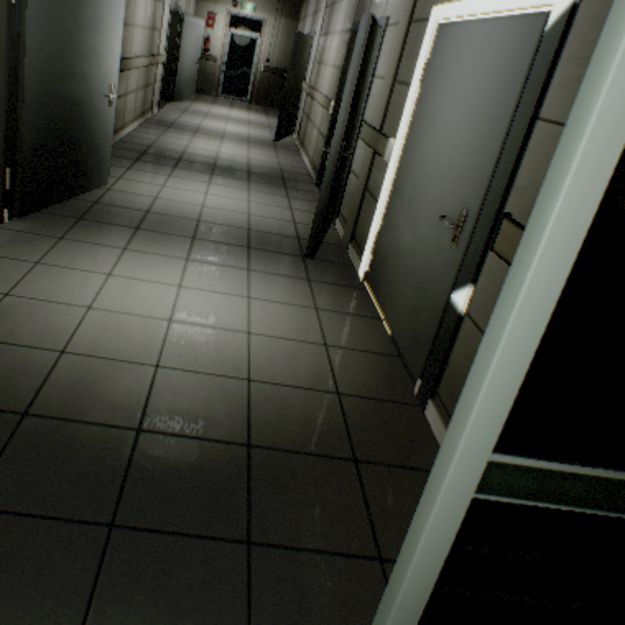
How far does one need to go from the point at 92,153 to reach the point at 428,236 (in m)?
3.35

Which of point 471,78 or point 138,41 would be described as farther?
point 138,41

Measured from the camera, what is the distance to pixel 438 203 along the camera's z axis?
324 centimetres

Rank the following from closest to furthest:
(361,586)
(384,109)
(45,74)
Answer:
(361,586) < (45,74) < (384,109)

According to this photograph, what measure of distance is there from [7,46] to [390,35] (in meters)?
3.35

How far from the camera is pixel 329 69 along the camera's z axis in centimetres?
786

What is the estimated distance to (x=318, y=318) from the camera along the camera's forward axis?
3764 mm

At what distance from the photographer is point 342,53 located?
23.0 ft

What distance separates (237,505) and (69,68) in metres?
3.72

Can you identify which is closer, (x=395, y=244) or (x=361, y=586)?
(x=361, y=586)

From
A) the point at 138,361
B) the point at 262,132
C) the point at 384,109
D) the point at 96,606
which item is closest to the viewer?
the point at 96,606

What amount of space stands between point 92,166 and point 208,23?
1190cm

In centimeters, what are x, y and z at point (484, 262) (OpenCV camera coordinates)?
(83, -27, 266)

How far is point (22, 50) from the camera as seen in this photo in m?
3.40

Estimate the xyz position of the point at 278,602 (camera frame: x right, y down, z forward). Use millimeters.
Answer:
(-125, 941, 1883)

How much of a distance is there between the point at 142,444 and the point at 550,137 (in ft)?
7.13

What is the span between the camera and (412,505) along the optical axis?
2.43 m

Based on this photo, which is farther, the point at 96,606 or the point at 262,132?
the point at 262,132

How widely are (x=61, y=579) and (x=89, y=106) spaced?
4.04 meters

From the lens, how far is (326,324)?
3.71 meters

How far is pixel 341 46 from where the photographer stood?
283 inches

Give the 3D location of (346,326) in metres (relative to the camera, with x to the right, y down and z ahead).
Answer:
(0.22, 0.07, 3.76)

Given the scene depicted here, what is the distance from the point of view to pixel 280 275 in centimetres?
427
